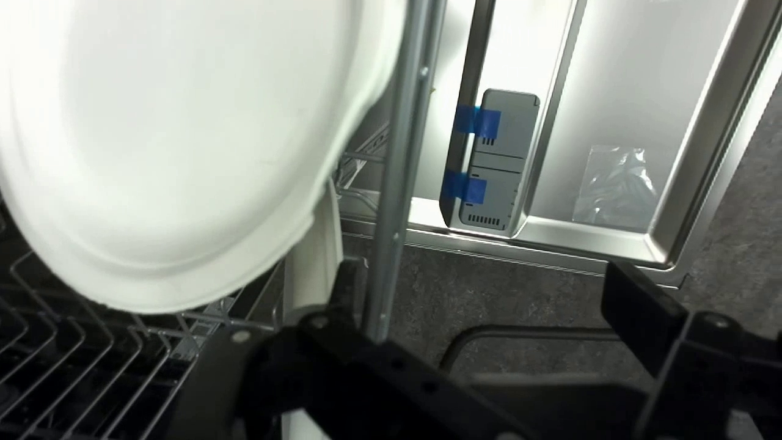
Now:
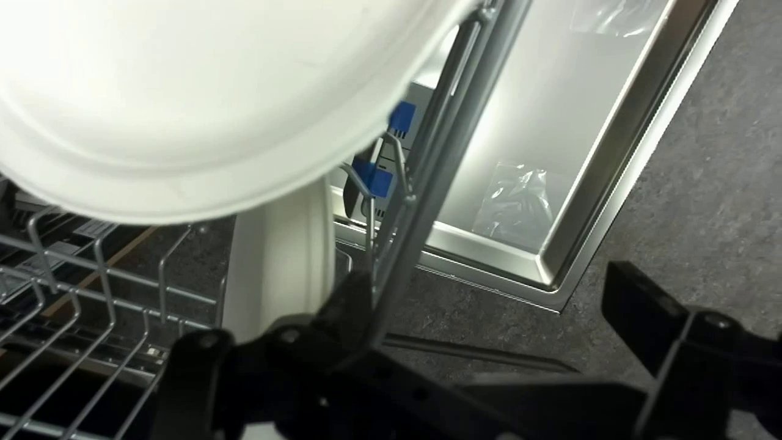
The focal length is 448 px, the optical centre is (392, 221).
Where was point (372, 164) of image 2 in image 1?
[464, 173]
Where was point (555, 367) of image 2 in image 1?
hidden
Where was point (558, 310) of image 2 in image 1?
[677, 286]
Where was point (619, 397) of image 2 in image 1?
on the gripper
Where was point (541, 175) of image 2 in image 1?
[639, 154]
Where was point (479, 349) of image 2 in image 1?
[590, 330]
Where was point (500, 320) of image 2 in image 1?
hidden
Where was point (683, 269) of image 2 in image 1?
out of view
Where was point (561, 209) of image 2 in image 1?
[666, 184]
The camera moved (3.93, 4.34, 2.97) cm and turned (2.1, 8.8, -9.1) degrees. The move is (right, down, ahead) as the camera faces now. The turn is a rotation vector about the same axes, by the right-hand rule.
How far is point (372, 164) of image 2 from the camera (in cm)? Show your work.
Same point in image 1: (464, 173)
Lens distortion: small
Without the rotation = (464, 173) rotated by (-2.1, -8.8, 9.1) degrees = (400, 196)
Shift in y = 196 - 164 = 32 px
Pixels from centre = 196 - 221 = -25 px
Depth = (focal length * move down - pixels from centre * move ahead) / shift = (448 * 4.34 - (-25) * 2.97) / 32 = (1944.32 - (-74.25)) / 32 = 2018.57 / 32 = 63.1 cm
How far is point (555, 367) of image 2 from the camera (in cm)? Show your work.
Same point in image 1: hidden, so can't triangulate
Depth ~ 101.2 cm
